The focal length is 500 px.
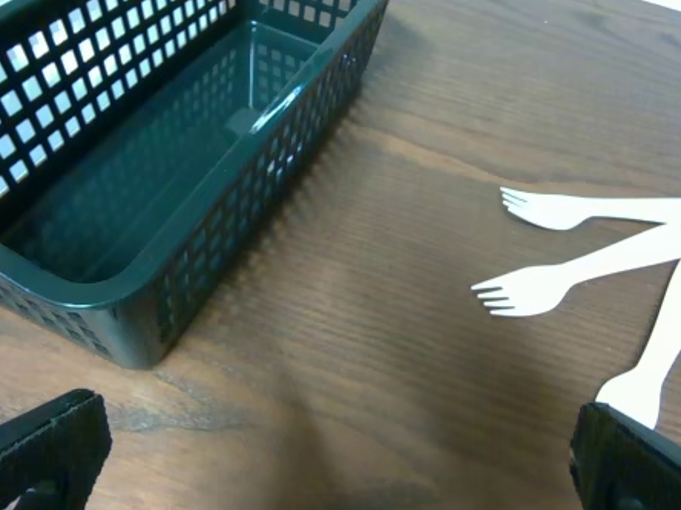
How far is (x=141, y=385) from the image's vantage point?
0.206m

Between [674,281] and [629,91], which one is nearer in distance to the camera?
[674,281]

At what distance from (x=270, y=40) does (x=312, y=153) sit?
115 mm

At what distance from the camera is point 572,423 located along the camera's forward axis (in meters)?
0.223

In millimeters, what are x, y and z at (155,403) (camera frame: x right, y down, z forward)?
(-76, 61, 203)

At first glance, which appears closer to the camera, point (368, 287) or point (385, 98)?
point (368, 287)

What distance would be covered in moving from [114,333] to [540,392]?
0.184 metres

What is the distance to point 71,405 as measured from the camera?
0.287 ft

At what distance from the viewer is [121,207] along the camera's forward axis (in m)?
0.255

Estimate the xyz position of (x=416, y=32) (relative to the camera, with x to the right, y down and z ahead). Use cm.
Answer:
(6.1, -18.0, 40.1)

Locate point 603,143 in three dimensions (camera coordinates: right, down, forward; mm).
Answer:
(185, -79, 350)

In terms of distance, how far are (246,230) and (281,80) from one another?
0.143 m

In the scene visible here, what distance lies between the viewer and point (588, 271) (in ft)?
0.908

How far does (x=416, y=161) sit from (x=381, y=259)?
82 mm

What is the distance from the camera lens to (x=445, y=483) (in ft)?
0.659

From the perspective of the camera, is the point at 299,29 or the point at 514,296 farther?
the point at 299,29

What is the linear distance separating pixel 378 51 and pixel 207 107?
0.474ft

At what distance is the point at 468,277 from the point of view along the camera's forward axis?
263mm

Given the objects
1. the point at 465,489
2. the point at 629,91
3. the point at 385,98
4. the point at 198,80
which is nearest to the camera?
the point at 465,489

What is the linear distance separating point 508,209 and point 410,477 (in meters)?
0.168

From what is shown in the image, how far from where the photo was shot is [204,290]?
221 mm

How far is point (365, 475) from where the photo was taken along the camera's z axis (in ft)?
0.650

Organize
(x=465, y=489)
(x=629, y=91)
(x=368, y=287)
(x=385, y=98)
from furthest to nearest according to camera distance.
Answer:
(x=629, y=91) > (x=385, y=98) > (x=368, y=287) > (x=465, y=489)
